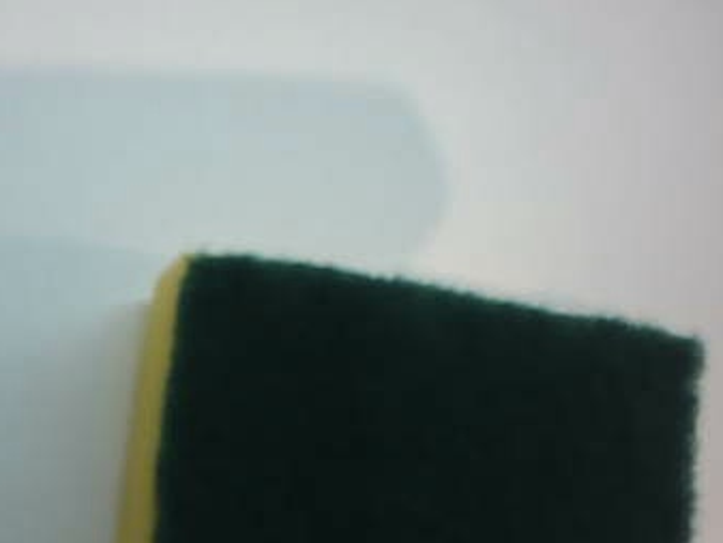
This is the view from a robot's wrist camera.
What distance separates the surface at 644,65 from the camera? Use mm. 177
Looking at this photo, is the sponge at 415,539 farther from the camera than the surface at 33,131? (Y/N)
If it isn't there, say "can't see it". N.
what depth is the surface at 290,174 at
Use mm. 148
